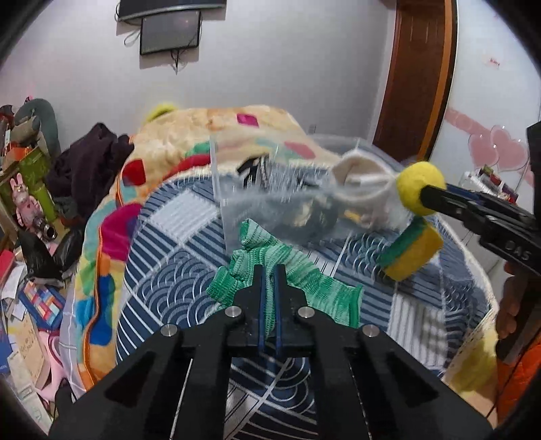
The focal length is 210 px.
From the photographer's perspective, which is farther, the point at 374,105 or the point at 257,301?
the point at 374,105

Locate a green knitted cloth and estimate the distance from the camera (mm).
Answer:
[304, 271], 125 mm

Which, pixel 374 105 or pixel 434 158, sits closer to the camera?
pixel 434 158

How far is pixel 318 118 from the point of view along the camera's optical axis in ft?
5.740

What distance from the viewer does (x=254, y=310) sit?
7.6cm

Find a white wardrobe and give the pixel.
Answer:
[490, 85]

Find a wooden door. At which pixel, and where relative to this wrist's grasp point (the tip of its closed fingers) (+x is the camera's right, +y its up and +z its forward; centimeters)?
(416, 78), offset (139.2, 137.9, 114.3)

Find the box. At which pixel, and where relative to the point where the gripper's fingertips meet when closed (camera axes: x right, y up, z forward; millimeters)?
(233, 210), offset (-29, 41, 31)

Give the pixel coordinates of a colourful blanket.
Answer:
(210,132)

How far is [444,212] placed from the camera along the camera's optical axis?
120 mm

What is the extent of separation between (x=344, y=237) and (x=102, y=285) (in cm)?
41.5

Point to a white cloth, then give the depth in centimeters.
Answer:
[358, 179], 22.8 centimeters

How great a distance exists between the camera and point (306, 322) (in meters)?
0.068

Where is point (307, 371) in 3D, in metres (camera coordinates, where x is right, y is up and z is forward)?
(0.027, -0.113, 0.123)

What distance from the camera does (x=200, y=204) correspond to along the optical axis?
258mm

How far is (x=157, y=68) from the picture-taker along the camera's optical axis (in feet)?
3.134

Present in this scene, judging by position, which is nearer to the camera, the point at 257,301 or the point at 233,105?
the point at 257,301

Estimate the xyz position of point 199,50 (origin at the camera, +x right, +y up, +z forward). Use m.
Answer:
(-0.484, 1.131, 1.000)

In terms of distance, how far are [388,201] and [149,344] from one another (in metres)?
0.245

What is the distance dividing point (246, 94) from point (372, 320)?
1609mm

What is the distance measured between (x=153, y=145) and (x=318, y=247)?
60.9 cm

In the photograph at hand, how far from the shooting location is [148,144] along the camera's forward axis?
562mm

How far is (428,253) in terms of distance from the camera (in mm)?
149
